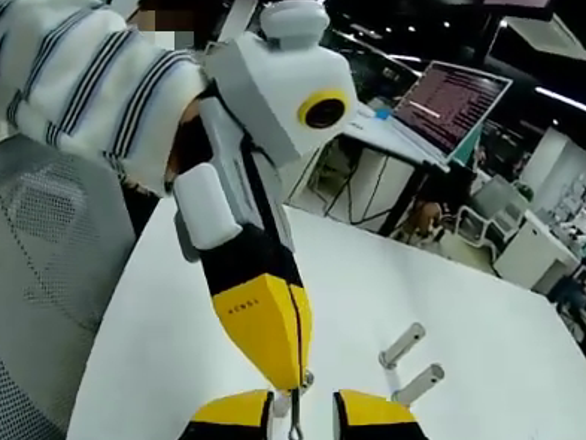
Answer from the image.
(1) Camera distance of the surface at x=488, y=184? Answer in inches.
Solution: about 90.2 inches
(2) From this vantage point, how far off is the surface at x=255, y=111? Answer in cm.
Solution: about 14.6 centimetres
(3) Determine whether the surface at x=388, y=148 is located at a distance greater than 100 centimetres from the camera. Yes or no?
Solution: no
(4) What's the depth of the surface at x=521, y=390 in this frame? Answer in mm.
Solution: about 371 millimetres
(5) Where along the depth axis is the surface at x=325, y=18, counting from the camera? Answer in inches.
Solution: about 5.5 inches
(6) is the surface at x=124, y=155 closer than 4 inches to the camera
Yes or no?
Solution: no
